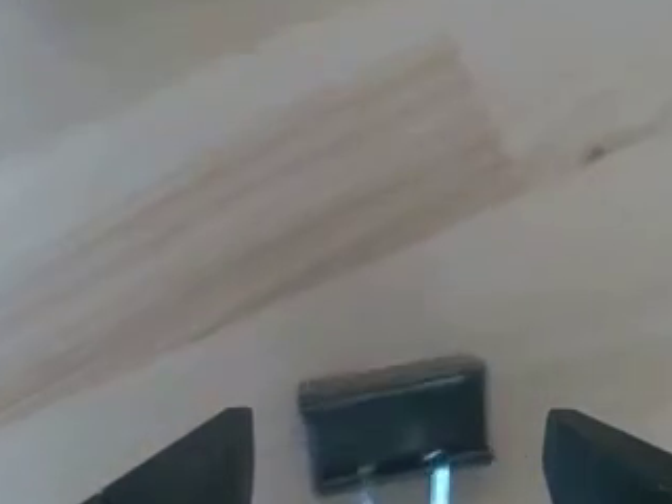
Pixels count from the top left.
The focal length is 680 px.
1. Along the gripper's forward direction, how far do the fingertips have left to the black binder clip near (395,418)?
around 1 centimetre
